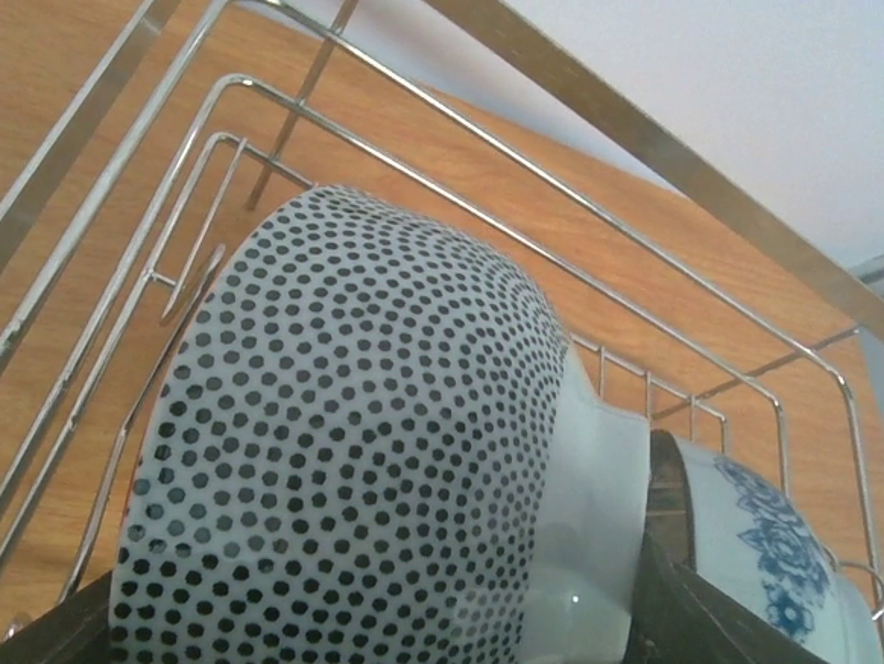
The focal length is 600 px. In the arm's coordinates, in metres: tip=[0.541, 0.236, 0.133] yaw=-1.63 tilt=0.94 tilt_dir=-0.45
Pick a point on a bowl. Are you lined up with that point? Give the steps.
Bowl: at (383, 528)
Going straight down, the gripper lands at: (397, 572)
Offset right in the image ≈ -0.015 m
Offset up in the image ≈ 0.004 m
Image right, in the arm's axes = (cos(yaw), sin(yaw)) = (cos(-1.63), sin(-1.63)) = (-0.059, -0.998)
Image up, in the arm's axes = (-sin(yaw), cos(yaw)) = (0.998, -0.059)
Move = offset right * image right + offset up * image up = -0.015 * (-0.059, -0.998) + 0.004 * (0.998, -0.059) = (0.005, 0.015) m
Target = tip + move = (0.541, 0.236) + (0.005, 0.015) = (0.546, 0.251) m
Distance to move = sqrt(0.005^2 + 0.015^2) = 0.016 m
Lined up (within 0.02 m)? 0.016 < 0.02, so yes
